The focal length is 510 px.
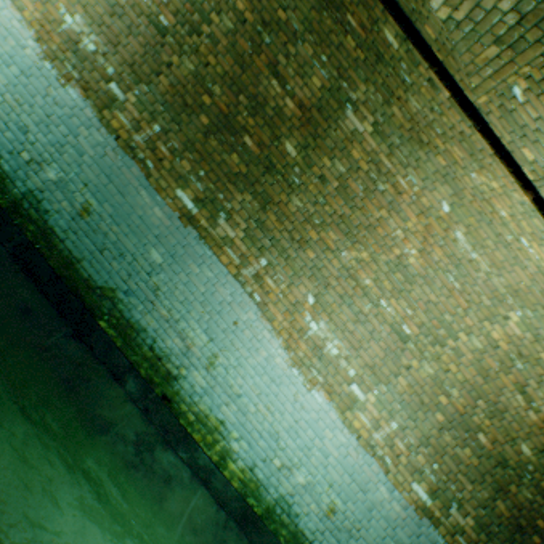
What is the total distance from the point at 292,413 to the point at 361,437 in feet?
3.25

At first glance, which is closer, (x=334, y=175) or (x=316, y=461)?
(x=334, y=175)

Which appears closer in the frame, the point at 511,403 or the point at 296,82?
the point at 296,82

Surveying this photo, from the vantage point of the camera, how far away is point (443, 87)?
428 cm

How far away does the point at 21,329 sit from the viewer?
5849 mm

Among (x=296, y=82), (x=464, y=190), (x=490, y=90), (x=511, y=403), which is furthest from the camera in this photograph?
(x=511, y=403)

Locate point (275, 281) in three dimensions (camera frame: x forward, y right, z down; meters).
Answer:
(6.78, 0.07, 0.12)

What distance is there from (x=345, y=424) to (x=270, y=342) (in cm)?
149

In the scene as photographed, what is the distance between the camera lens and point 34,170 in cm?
657

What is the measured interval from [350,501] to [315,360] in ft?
6.32

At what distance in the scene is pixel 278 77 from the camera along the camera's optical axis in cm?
612

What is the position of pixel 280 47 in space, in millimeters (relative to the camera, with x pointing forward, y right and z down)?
(5918, 114, -2643)

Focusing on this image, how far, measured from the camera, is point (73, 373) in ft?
19.8

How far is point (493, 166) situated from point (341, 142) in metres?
2.09

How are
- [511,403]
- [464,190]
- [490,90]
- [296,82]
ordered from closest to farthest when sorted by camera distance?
[490,90], [464,190], [296,82], [511,403]

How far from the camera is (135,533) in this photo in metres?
5.21

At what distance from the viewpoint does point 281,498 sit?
22.3 feet

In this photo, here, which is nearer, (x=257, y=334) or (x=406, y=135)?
(x=406, y=135)

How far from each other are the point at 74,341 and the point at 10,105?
3.04m

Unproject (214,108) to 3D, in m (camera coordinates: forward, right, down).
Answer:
(6.56, -0.72, -2.11)

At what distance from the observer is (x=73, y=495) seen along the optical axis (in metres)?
4.87

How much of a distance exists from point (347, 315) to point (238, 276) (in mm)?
1526

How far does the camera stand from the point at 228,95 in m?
6.47
